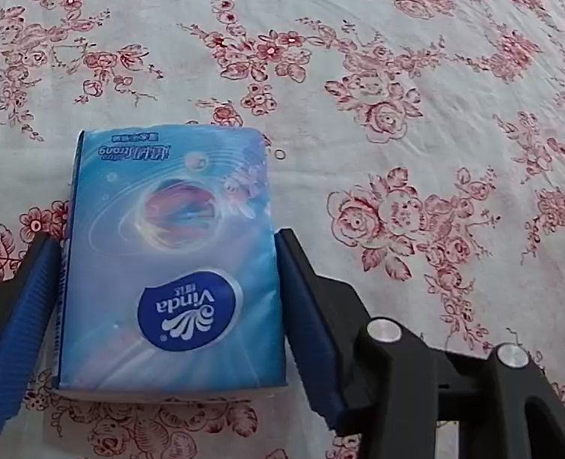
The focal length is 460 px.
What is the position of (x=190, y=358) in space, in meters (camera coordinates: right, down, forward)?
(-0.018, 0.028, 0.095)

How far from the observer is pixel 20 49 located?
148 mm

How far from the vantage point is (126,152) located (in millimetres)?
114

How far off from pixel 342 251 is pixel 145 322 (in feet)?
0.213

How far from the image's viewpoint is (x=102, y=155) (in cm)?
11.2

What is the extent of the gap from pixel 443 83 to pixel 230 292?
5.32 inches

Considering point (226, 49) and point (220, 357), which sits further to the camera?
point (226, 49)

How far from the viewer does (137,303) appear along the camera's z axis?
0.320ft

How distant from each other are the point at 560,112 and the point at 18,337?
0.765ft

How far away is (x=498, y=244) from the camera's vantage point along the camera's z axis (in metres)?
0.152

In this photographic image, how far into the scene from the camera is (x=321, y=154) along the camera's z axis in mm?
153

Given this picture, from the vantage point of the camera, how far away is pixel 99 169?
0.110m

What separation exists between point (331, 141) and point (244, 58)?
4.8 cm

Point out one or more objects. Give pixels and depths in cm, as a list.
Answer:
- blue Vinda tissue pack [172, 262]: 10.3 cm
- floral sheet [94, 0]: 16.8 cm

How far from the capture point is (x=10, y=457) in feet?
0.303

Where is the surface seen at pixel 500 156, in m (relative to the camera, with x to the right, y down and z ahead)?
(0.089, -0.024, 0.171)

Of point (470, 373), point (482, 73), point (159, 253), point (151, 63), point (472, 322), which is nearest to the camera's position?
point (470, 373)

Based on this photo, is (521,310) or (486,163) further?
(486,163)
